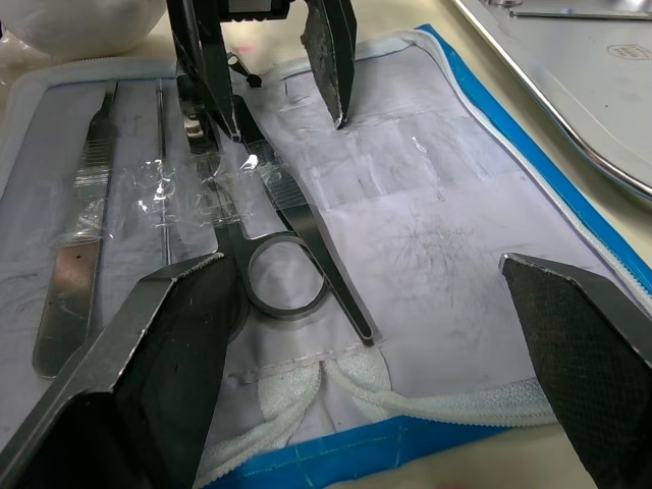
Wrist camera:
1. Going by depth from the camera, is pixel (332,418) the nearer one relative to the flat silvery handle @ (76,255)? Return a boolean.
true
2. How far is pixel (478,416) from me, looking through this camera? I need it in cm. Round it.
8 centimetres
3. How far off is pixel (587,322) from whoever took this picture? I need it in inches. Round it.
3 inches
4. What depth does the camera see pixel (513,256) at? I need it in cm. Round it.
10 centimetres
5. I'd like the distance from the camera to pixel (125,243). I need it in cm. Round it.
11 centimetres
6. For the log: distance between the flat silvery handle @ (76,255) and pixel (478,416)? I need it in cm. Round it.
11 centimetres
